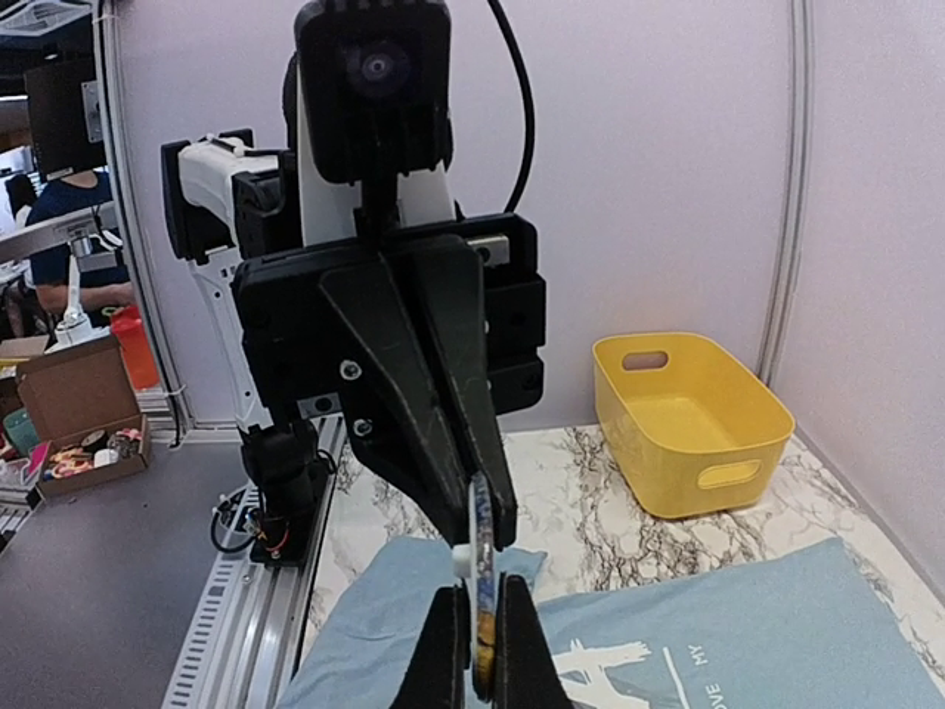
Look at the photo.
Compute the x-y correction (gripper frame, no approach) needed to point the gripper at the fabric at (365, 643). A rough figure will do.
It's 4 in left and 13 in down in the gripper's frame.
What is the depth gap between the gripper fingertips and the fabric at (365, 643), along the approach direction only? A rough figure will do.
Roughly 8 in ahead of the tips.
